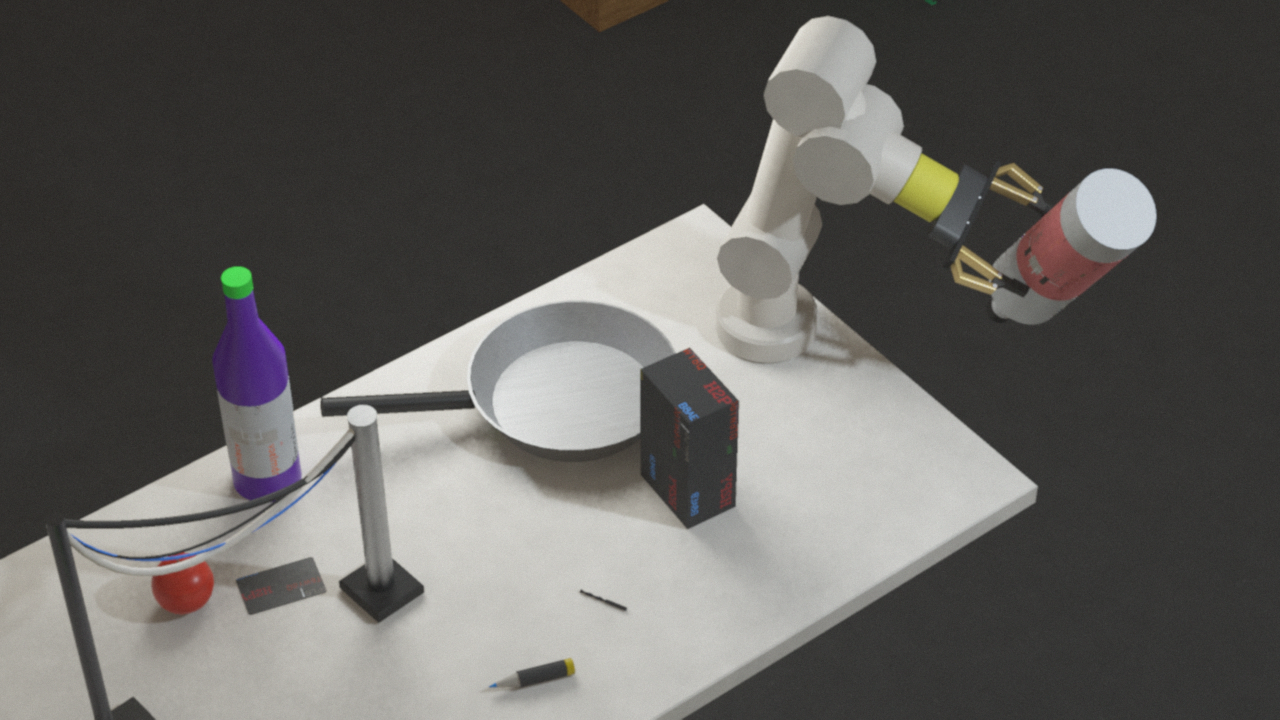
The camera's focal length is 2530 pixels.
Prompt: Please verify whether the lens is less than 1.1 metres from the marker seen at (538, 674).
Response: no

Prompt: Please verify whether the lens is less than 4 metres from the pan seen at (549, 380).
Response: yes

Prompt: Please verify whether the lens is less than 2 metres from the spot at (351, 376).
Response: no

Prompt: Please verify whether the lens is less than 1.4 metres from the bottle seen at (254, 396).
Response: no

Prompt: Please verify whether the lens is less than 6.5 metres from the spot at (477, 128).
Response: yes

